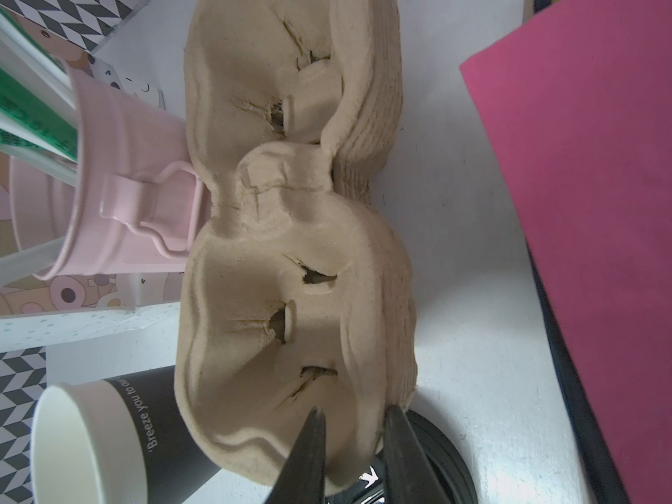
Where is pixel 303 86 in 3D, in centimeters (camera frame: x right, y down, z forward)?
(-1.8, -8.8, 16.4)

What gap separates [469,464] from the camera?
0.141 metres

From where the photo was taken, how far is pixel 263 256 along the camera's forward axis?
135 millimetres

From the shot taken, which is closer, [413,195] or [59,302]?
[413,195]

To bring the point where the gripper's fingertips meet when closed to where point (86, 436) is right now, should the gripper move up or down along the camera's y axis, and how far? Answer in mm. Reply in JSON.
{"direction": "down", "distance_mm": 21}

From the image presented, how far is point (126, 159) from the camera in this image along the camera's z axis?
128 mm

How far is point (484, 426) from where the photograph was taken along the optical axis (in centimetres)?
13.9

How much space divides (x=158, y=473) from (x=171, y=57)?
33.4 centimetres

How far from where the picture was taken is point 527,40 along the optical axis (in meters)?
0.080

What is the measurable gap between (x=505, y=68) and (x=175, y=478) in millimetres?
207

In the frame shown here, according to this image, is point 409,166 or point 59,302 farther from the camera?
point 59,302

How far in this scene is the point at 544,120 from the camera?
0.261 ft

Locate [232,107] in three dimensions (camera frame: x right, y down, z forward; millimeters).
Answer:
(-55, -72, 155)

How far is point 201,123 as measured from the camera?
0.474 feet

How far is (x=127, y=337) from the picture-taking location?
0.333 metres

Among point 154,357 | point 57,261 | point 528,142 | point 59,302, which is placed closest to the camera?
point 528,142

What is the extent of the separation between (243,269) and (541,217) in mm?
120

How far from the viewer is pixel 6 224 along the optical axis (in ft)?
0.557

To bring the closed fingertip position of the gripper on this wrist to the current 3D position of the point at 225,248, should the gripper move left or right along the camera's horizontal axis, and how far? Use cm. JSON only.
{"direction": "left", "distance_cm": 5.2}

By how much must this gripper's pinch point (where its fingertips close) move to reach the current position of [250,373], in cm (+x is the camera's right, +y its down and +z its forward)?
(-4.2, 0.1, 4.1)

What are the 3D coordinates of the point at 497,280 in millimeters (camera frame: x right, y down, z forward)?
(79, 13, 137)

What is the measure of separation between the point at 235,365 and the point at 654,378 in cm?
14.7

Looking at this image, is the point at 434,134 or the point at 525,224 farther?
the point at 434,134

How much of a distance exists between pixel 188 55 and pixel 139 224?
0.086 metres

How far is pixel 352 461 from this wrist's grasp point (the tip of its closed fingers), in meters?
0.012

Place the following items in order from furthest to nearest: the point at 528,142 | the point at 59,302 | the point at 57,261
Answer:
the point at 59,302, the point at 57,261, the point at 528,142

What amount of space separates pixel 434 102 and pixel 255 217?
0.112 meters
